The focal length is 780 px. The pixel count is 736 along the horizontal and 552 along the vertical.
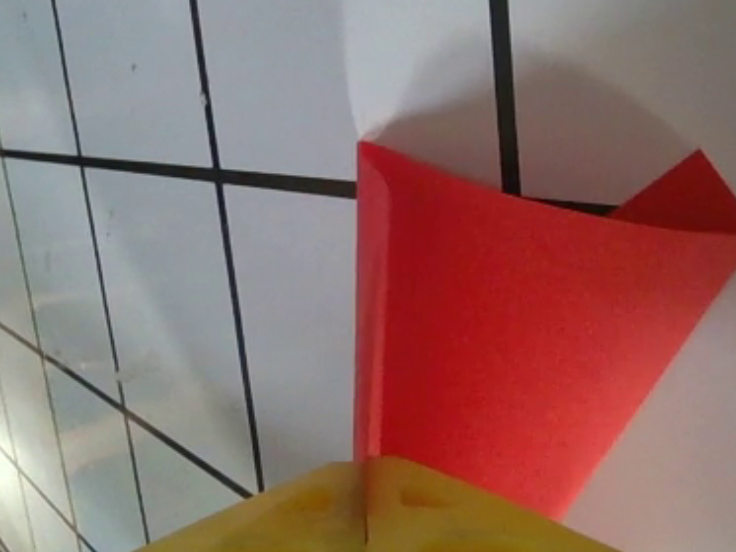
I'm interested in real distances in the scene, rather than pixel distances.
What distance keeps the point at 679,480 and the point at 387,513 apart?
66mm

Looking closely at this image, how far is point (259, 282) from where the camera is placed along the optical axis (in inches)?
8.10

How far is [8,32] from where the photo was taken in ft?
1.018

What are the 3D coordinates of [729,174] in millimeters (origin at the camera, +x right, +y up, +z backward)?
(48, 14, -105)

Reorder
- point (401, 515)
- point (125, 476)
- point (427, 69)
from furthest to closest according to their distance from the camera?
point (125, 476) > point (427, 69) > point (401, 515)

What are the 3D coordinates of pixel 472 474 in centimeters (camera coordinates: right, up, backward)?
(1.8, -3.4, -13.8)

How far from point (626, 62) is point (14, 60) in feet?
0.913

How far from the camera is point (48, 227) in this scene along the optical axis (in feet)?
1.081

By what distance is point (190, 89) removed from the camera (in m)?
0.207

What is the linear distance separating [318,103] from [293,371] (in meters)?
0.073

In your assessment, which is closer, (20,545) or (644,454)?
(644,454)

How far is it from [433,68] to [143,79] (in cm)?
12.0

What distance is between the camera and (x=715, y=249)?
10.7cm

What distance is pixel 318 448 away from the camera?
0.204m

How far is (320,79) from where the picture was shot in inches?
6.48

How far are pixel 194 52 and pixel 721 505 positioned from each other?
0.519ft

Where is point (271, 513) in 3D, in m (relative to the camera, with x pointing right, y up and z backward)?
(-0.010, -0.023, -0.079)

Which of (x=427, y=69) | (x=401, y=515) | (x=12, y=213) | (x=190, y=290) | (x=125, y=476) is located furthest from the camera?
(x=12, y=213)

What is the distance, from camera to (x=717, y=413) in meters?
0.116

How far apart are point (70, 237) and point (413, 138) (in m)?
0.207

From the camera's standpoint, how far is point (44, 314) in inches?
14.35

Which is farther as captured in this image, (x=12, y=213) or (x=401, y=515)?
(x=12, y=213)

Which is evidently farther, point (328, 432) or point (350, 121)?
point (328, 432)
